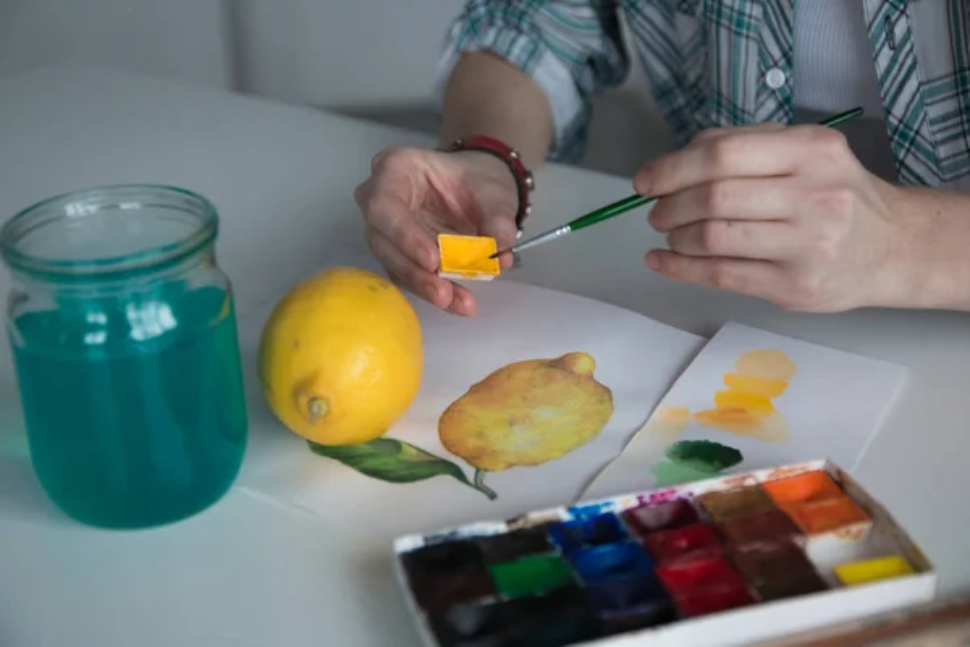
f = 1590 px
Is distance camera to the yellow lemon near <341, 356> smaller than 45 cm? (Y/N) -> N
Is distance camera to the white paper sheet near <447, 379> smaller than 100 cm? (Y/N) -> Y
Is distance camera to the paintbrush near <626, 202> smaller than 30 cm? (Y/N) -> N
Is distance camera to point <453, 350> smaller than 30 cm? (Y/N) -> N
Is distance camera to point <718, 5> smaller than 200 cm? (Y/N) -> Y
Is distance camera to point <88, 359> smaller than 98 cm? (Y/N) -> Y
